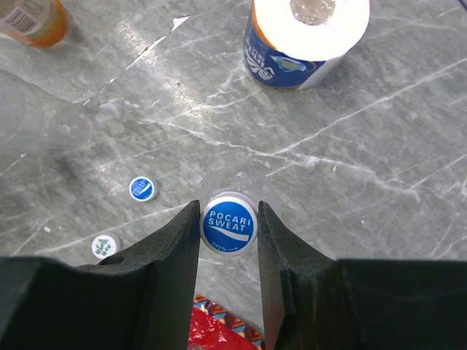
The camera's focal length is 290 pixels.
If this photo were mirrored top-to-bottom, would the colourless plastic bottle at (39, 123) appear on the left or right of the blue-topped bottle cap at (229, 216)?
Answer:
left
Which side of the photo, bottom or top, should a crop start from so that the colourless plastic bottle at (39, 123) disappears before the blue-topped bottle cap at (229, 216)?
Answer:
top
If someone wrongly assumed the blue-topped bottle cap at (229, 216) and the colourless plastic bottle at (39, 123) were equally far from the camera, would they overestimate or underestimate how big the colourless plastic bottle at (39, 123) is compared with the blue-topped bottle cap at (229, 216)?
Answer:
underestimate
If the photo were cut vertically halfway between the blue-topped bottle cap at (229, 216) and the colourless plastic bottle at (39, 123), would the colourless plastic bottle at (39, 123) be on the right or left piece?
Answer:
left
